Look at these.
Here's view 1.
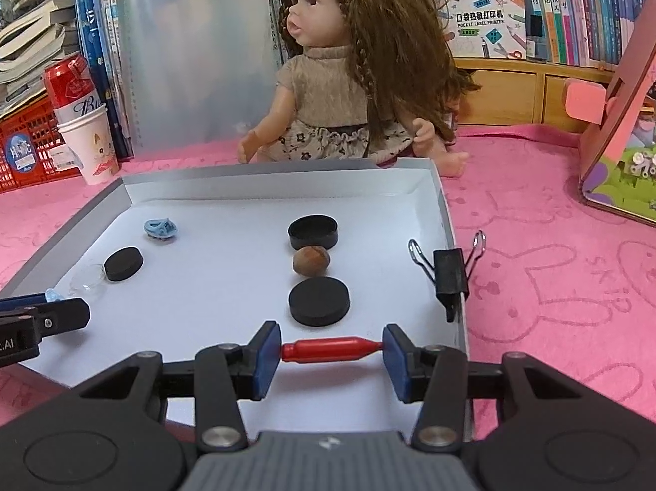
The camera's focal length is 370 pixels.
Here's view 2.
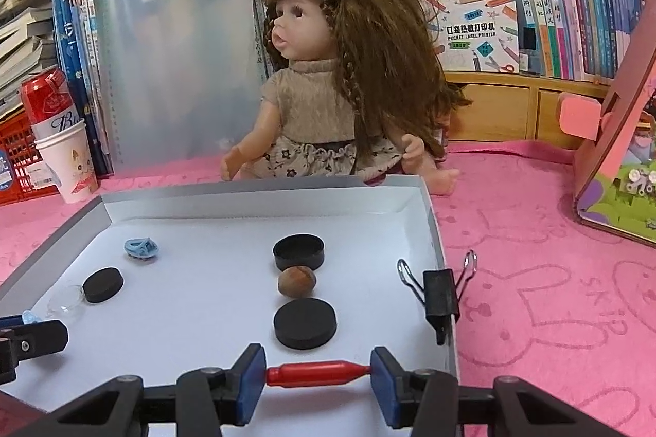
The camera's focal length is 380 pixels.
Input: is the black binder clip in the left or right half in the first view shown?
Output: right
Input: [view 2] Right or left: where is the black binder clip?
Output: right
